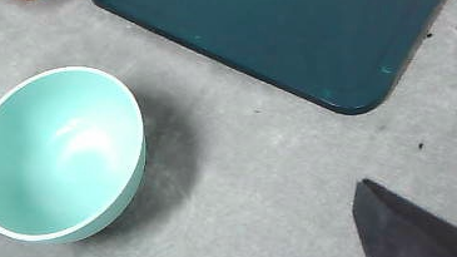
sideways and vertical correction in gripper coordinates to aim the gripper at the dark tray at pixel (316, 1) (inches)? 5.1 in right and 1.6 in down
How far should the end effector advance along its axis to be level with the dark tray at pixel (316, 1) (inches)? 12.4 in
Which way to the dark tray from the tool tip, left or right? Right
